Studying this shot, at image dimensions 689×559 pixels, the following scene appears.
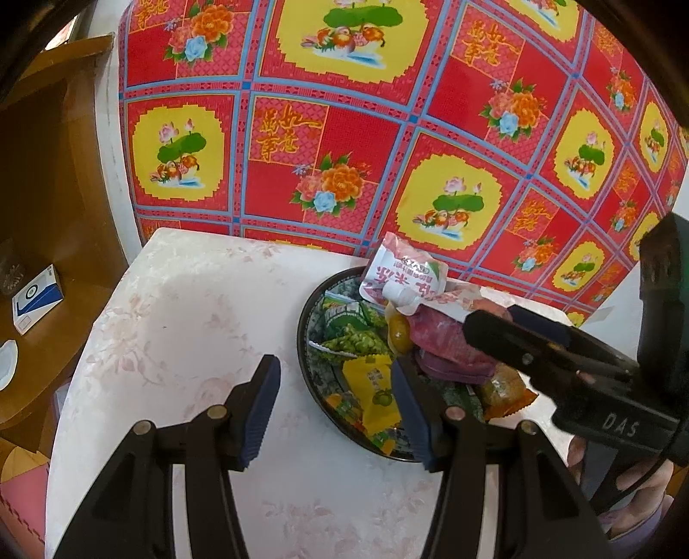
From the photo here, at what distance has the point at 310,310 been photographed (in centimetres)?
19.7

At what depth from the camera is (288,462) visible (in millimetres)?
136

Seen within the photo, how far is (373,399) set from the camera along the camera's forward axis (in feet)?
0.425

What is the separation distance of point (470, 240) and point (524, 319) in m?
0.149

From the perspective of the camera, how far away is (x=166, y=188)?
23.3cm

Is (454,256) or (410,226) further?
(454,256)

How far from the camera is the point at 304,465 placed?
0.448ft

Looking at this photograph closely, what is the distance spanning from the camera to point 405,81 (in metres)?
0.161

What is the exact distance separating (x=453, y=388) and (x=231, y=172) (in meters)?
0.265

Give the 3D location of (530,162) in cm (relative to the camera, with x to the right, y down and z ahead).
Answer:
(20.8, -13.8, 19.7)

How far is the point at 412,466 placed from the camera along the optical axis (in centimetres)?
14.7

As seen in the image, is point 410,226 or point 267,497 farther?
point 410,226

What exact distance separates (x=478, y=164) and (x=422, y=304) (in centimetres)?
17.1

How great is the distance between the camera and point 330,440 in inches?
5.96

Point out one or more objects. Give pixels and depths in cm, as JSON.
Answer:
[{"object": "red-and-yellow flowered wall covering", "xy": [387, 129], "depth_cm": 19.6}, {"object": "round dark patterned plate", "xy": [303, 344], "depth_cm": 17.5}]

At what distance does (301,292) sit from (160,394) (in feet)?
0.466

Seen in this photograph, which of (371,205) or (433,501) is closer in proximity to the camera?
(433,501)

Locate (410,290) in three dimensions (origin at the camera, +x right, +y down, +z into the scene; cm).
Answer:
(6.1, -0.2, 20.6)
